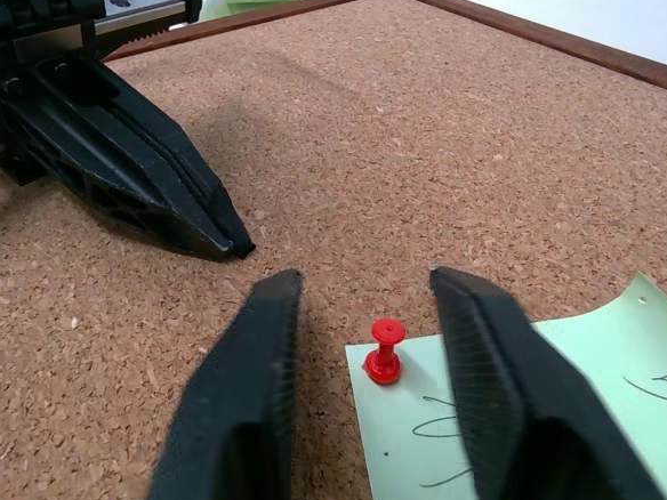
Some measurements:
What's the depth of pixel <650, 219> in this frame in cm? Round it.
14
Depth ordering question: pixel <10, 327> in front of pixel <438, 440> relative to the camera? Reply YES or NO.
NO
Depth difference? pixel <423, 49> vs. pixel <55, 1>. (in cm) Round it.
11
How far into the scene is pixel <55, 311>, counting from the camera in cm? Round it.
11
